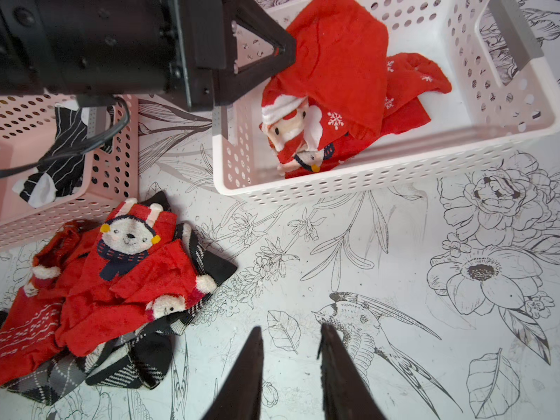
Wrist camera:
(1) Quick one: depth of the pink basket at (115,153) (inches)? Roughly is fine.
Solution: 13 inches
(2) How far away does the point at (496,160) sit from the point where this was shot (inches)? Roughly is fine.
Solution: 9 inches
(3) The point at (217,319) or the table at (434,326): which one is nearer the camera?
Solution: the table at (434,326)
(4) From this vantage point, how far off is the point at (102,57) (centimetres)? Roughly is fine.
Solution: 11 centimetres
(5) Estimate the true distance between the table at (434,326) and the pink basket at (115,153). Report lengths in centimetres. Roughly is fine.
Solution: 43 centimetres
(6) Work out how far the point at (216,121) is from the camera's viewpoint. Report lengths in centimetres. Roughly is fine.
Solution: 25 centimetres
